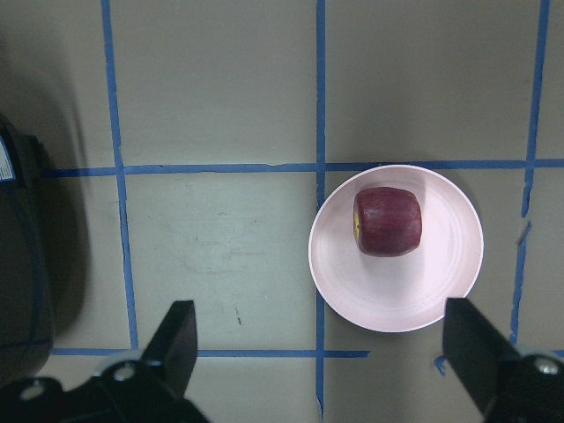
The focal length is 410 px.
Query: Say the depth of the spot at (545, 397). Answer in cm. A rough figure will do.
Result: 9 centimeters
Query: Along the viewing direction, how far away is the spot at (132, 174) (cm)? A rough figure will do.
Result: 49 centimeters
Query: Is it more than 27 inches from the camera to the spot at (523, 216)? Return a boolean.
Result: False
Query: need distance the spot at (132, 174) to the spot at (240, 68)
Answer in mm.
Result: 178 millimeters
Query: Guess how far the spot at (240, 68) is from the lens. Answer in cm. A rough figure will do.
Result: 46 centimeters
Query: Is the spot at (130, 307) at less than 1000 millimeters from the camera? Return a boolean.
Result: True
